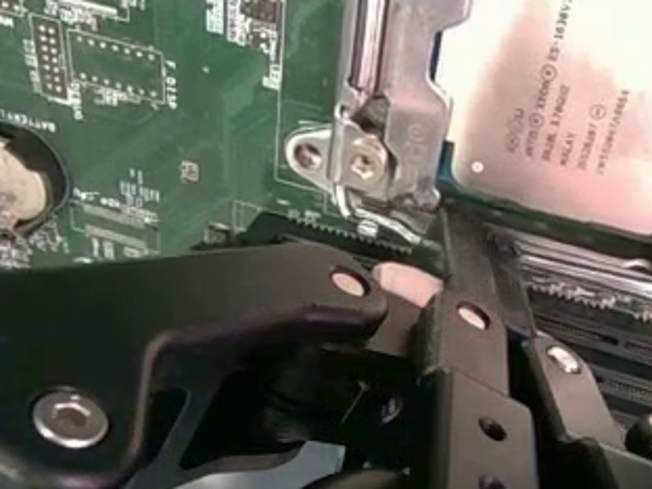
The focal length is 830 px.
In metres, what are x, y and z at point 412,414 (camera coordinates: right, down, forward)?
(0.010, 0.020, 0.098)

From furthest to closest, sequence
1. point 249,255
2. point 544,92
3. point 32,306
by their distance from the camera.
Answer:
point 544,92
point 249,255
point 32,306

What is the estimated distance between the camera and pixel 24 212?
0.191 m

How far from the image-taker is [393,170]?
0.501 ft

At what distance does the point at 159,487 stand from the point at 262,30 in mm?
87

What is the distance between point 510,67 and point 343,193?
4.3cm

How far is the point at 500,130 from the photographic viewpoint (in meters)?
0.138

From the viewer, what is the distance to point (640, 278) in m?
0.149

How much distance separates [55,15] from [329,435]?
0.103 meters

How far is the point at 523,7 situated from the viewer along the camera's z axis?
4.97 inches

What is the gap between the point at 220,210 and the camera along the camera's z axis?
0.179m

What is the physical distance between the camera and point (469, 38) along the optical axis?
0.132 metres

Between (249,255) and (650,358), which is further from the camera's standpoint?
(650,358)

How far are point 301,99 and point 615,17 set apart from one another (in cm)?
6.0

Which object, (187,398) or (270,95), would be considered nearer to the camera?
(187,398)

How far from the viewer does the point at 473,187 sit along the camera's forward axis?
0.478 ft

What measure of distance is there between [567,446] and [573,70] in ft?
0.197

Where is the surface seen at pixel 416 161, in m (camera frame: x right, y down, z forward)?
(0.016, -0.015, 0.148)

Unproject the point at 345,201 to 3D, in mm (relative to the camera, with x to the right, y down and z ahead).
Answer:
(4, -8, 163)

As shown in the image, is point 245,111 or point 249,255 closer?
point 249,255

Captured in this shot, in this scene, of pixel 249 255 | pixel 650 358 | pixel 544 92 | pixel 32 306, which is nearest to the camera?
pixel 32 306

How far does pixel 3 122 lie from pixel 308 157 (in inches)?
2.74

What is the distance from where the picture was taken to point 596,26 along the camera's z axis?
0.124 m
